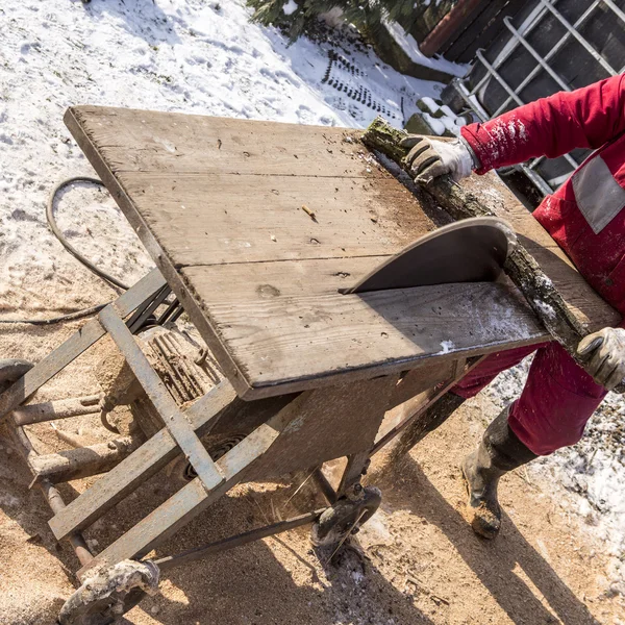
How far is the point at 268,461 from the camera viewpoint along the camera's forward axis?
2.08 metres

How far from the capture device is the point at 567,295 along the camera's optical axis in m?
2.52

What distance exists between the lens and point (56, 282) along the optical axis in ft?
11.0

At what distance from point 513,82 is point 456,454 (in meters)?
4.07

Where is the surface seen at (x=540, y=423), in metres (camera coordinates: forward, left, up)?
(3.19, -1.09, -0.53)

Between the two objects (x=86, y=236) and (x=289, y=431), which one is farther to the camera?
(x=86, y=236)

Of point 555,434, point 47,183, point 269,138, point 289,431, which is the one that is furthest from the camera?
point 47,183

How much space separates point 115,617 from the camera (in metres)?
2.04

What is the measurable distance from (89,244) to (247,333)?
2316 mm

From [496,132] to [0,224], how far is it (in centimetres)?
242

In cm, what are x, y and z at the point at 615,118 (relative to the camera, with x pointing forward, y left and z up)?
(268, -122, 78)

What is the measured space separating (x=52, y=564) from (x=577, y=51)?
5.83 meters

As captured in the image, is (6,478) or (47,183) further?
(47,183)

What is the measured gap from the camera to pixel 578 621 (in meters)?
3.46

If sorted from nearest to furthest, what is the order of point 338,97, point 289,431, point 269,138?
1. point 289,431
2. point 269,138
3. point 338,97

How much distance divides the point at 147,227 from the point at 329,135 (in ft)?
3.70

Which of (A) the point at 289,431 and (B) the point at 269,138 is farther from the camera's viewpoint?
(B) the point at 269,138

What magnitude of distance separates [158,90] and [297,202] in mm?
3271

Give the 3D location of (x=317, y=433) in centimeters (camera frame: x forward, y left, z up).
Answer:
(215, -2, -39)

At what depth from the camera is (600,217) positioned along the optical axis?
268cm

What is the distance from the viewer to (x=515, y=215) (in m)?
2.85

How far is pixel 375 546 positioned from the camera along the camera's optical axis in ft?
10.4

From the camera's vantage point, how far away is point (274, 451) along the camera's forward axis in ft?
6.72
